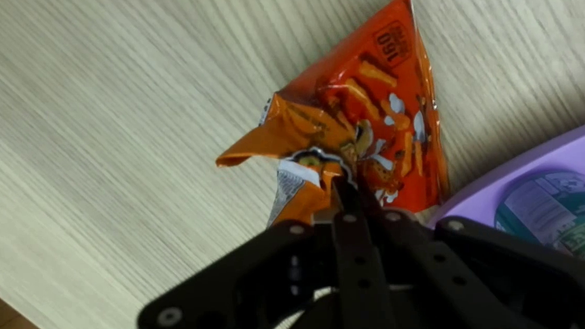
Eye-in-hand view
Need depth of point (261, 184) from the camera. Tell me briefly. The photo places point (261, 184) at a depth of 9.2 inches.
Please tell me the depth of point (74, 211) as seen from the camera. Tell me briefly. The range from the camera to point (74, 211) is 10.0 inches.
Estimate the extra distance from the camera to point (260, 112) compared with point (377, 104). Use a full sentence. The depth of point (260, 112) exceeds that of point (377, 104) by 2.2 inches.
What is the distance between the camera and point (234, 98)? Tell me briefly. The camera sees point (234, 98) at a depth of 8.4 inches.
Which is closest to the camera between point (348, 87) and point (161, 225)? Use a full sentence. From the camera's viewpoint, the closer of point (348, 87) and point (161, 225) is point (348, 87).
